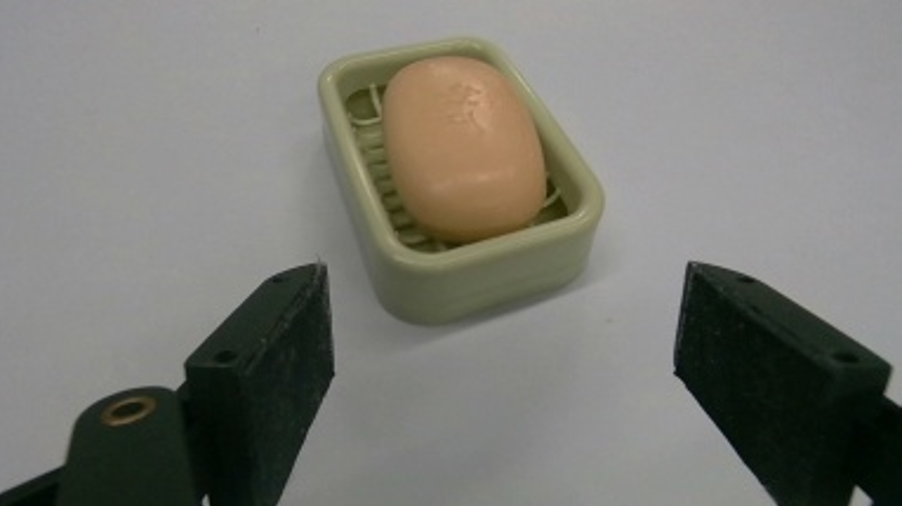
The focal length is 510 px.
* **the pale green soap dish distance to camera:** 16.1 centimetres
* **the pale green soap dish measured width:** 8.5 centimetres
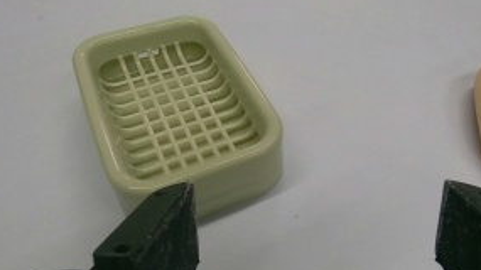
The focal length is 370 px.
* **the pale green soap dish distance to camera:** 18.9 centimetres
